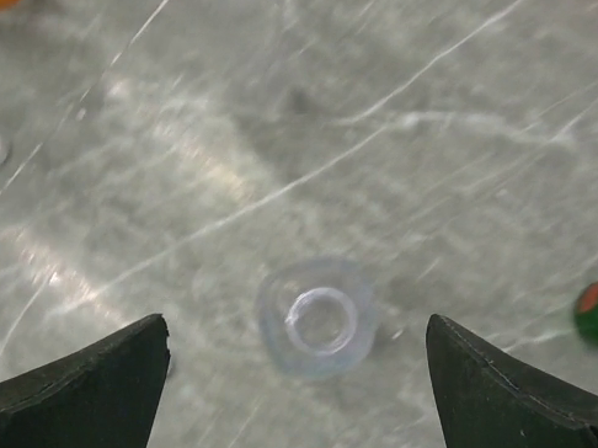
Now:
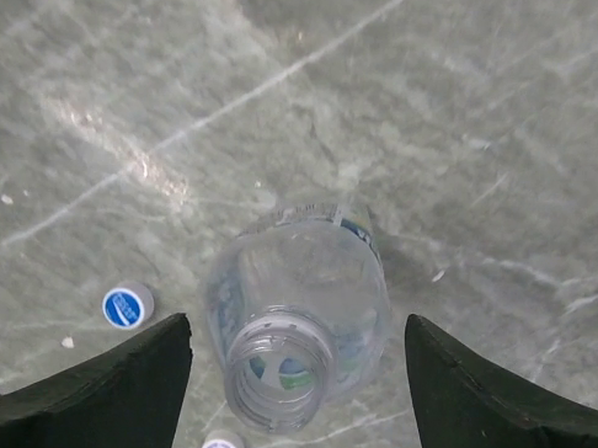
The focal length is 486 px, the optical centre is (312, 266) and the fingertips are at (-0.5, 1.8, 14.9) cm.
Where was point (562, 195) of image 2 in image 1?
[478, 272]
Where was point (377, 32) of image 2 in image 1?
[345, 165]
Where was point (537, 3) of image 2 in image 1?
[445, 151]
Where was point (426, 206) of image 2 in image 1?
[385, 281]
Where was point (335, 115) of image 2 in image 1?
[318, 218]
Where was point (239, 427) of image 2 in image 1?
out of view
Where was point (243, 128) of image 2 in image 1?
[251, 227]
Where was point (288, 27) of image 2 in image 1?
[286, 160]
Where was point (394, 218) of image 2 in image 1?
[362, 290]
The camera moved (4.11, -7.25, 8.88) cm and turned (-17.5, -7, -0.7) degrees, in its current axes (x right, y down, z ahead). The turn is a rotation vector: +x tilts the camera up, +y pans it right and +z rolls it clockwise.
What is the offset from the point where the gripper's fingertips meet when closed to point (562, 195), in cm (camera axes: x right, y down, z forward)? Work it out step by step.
In image 1: (478, 272)
Lens distortion: small
With the camera's turn undone = (478, 272) rotated by (17.5, 7, 0.7) degrees = (558, 118)
Shift in y = 118 - 195 = -77 px
Pixels from centre = 118 - 266 = -148 px
Depth = (focal length · move down - pixels from centre · move ahead) / shift = (486 · (-7.25) - (-148) · 8.88) / (-77) = (-3523.5 - (-1314.24)) / (-77) = -2209.26 / (-77) = 28.7 cm
Right of the camera ≈ 14.9 cm
Down from the camera ≈ -4.3 cm
From the fingertips = (right, down, depth) - fingertips = (14.9, -4.3, 28.7) - (-0.5, 1.8, 14.9) = (15.4, -6.1, 13.8) cm
If I closed now, would that point be between the fingertips? no
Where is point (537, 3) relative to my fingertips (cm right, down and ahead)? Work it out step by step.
In image 1: (445, 151)
Lens distortion: small, but there's too little parallax to triangulate reliably
Depth by eye ≈ 26.6 cm
Right of the camera ≈ 12.5 cm
Down from the camera ≈ -14.6 cm
From the fingertips = (right, down, depth) - fingertips = (12.5, -14.6, 26.6) - (-0.5, 1.8, 14.9) = (13.0, -16.4, 11.7) cm
If I closed now, would that point be between the fingertips? no
